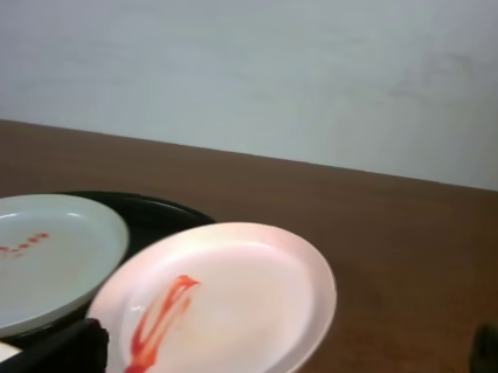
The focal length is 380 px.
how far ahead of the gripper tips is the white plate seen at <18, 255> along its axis ~22.2 cm
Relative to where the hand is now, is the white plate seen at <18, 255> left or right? left
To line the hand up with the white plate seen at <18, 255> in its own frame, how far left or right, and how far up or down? 25.0 cm left, 11.9 cm down
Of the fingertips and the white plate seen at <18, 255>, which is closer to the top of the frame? the white plate seen at <18, 255>
